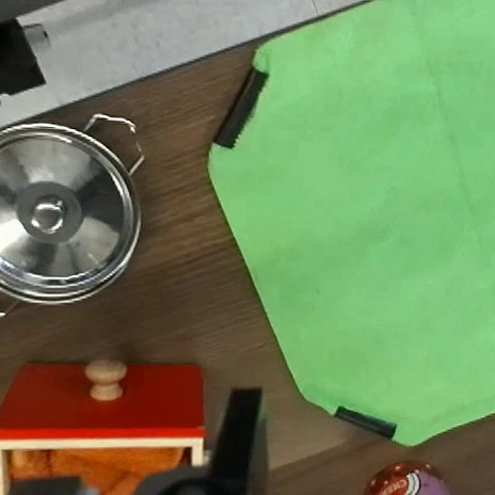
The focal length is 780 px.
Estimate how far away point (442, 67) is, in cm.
47.6
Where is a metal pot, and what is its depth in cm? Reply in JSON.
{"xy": [43, 207], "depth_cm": 44.1}
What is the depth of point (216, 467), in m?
0.125
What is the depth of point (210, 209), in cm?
49.2
